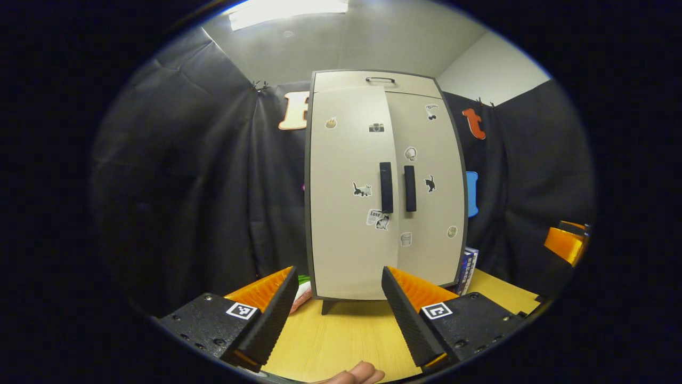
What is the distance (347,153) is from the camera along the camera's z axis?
1.539 feet

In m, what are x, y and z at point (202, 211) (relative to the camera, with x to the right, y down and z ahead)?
(-0.547, 0.079, 0.510)

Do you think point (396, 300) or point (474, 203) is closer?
point (396, 300)

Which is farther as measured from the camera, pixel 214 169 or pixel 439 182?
pixel 214 169

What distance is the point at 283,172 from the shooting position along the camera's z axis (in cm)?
86.3

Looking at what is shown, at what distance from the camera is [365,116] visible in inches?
17.99

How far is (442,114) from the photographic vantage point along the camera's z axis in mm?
499

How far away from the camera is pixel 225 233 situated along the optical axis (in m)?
0.613

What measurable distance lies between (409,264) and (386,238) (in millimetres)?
155

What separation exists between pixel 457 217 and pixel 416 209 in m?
0.185

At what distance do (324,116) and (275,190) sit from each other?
53.6cm

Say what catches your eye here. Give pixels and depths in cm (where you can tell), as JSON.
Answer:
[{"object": "wooden counter", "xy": [341, 341]}, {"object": "shoe cabinet", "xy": [386, 186], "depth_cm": 42.5}]

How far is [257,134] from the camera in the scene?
0.846 m

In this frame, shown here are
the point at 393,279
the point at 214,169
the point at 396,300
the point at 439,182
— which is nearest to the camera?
the point at 396,300

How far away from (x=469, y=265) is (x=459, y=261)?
55mm

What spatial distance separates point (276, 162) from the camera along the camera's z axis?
2.817ft

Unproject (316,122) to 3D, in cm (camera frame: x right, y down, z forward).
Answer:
(-7.6, -25.6, 49.6)

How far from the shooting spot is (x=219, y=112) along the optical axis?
0.561m
